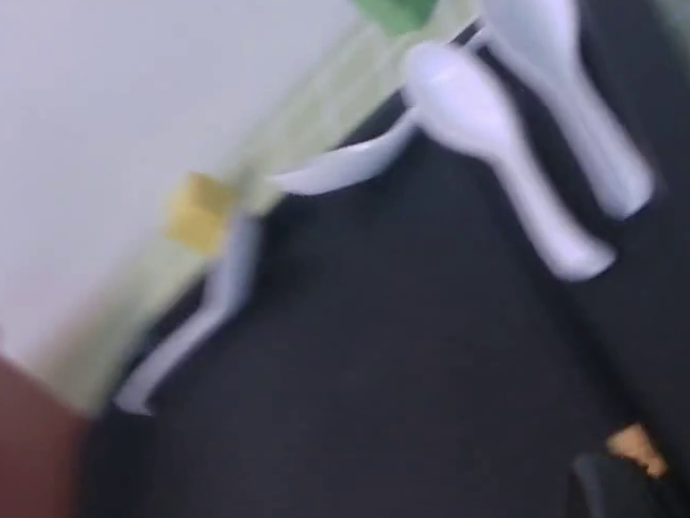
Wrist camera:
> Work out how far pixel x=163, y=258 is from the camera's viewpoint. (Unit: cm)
66.7
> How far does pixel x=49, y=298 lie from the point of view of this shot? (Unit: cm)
74.8
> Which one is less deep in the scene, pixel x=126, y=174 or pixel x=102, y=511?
pixel x=102, y=511
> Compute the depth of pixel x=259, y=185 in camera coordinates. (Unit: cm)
60.0
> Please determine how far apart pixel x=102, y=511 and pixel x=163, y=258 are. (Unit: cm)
19.5
